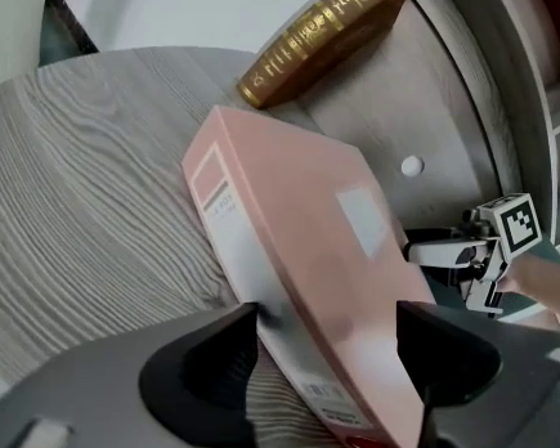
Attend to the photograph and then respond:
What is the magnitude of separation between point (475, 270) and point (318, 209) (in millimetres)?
235

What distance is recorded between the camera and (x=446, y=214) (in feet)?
1.19

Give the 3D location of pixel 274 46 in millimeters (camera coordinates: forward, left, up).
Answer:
(168, 16, 192)

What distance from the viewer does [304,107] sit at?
1.116ft

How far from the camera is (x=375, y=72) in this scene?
9.90 inches

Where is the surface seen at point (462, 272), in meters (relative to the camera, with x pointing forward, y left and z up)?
(0.190, -0.246, -0.073)

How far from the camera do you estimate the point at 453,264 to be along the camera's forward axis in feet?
0.53

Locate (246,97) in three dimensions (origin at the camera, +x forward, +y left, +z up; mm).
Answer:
(217, 47, 155)

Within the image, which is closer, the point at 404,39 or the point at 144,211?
the point at 144,211

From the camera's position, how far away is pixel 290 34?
0.15 m

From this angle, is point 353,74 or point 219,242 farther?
point 353,74

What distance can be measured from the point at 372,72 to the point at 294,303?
14.63 inches

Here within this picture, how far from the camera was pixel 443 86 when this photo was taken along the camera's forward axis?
0.21 m

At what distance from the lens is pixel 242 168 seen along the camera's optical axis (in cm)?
10.0

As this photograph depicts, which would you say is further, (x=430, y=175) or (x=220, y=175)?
(x=430, y=175)

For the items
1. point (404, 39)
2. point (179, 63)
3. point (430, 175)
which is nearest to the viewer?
point (179, 63)

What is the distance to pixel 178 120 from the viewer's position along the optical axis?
0.486 feet

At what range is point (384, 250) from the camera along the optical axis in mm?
167

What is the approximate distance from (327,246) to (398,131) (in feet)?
1.08

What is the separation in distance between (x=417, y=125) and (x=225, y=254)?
38.5 cm

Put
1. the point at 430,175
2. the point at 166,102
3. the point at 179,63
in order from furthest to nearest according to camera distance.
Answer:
the point at 430,175 > the point at 179,63 > the point at 166,102

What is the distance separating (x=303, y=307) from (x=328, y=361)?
0.109ft

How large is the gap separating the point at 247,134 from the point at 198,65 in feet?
0.55
